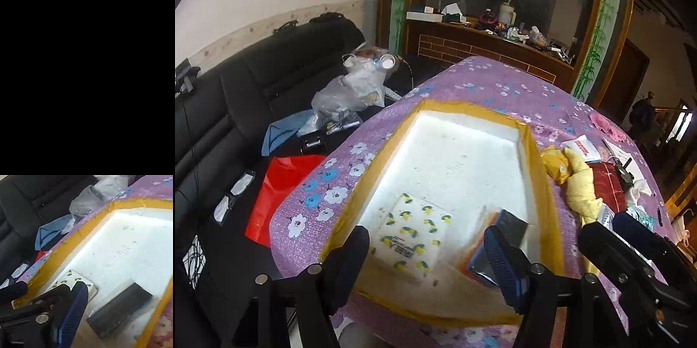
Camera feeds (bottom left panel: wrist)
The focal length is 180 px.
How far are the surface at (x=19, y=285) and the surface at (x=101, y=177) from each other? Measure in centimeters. roughly 106.7 cm
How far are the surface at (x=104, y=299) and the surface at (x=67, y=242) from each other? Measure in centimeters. roughly 11.5 cm
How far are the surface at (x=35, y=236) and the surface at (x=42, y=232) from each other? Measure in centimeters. roughly 4.8 cm
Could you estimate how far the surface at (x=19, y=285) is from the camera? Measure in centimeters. roughly 20.7 cm
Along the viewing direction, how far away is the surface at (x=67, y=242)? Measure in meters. roughly 0.292 m
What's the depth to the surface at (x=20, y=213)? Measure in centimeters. roughly 98.2 cm
